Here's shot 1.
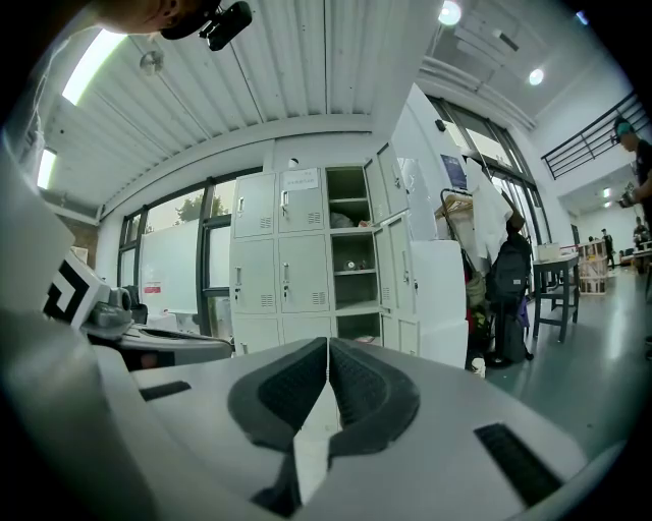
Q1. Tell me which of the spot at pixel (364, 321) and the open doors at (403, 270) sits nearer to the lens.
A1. The open doors at (403, 270).

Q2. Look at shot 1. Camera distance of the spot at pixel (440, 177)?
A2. 135.5 cm.

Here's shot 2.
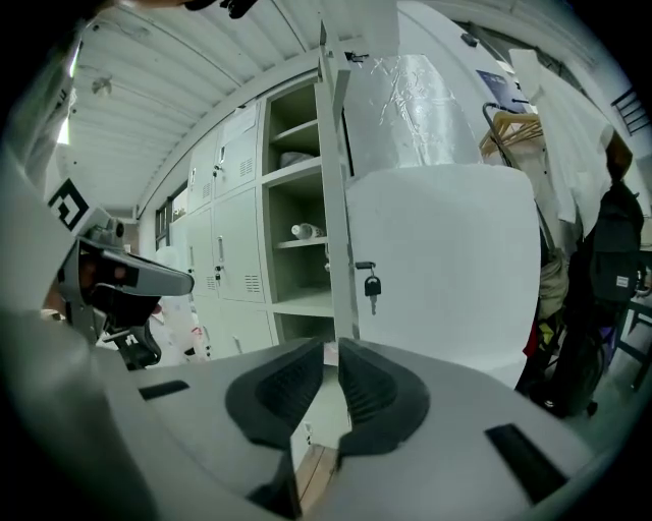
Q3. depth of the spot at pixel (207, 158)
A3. 59.1 cm.

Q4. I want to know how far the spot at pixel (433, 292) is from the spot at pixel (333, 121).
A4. 36.0 cm.

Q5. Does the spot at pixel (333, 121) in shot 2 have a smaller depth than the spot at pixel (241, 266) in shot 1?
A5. Yes.

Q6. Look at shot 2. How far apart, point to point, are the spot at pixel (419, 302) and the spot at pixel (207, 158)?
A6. 107.8 cm.

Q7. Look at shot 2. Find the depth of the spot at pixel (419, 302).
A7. 30.6 cm.

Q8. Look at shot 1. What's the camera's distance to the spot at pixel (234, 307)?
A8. 80.8 cm.

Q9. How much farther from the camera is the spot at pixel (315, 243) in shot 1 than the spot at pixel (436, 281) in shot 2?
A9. 55.4 cm.

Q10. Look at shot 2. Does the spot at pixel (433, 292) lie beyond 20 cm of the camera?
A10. Yes.

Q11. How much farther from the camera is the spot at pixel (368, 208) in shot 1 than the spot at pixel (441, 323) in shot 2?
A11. 73.2 cm.

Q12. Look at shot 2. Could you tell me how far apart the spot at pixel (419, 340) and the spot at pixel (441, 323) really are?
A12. 6.6 cm.

